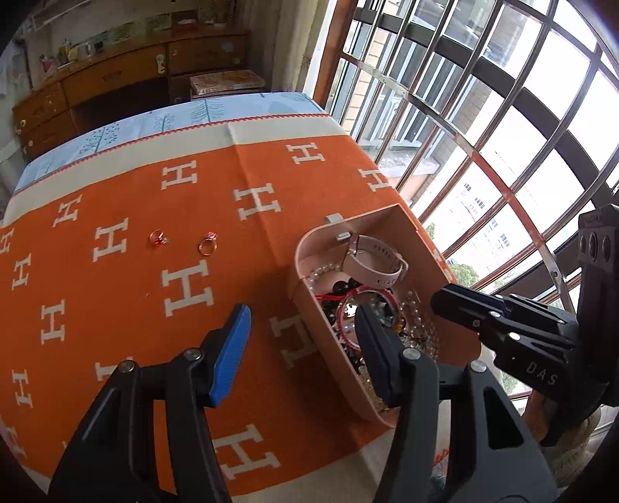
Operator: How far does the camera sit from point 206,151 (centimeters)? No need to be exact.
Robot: About 29 cm.
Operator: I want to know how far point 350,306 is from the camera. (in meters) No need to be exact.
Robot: About 0.20 m.
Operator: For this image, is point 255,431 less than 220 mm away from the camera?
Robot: Yes.
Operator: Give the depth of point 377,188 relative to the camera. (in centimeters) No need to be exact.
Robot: About 31 cm.
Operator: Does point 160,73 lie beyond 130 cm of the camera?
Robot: No.
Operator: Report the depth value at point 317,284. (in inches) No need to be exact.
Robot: About 8 in.
